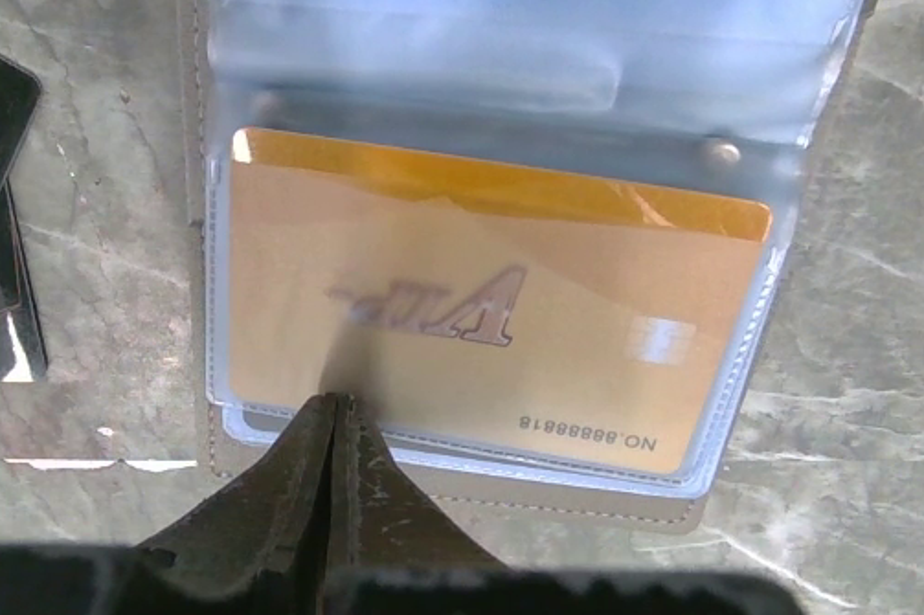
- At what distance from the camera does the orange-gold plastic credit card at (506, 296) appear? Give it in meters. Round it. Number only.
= 0.13
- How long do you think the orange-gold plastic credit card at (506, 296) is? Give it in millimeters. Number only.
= 85
